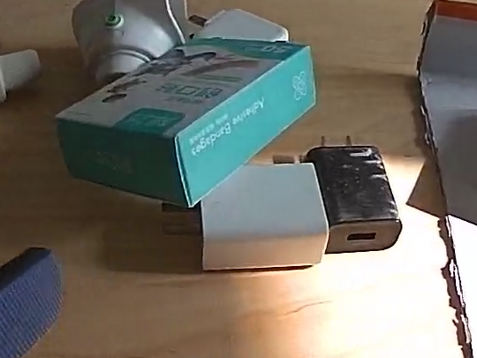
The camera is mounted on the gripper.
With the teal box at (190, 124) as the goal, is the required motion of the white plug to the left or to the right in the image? left
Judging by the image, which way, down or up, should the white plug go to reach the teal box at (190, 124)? up
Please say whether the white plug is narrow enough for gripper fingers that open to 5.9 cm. Yes.
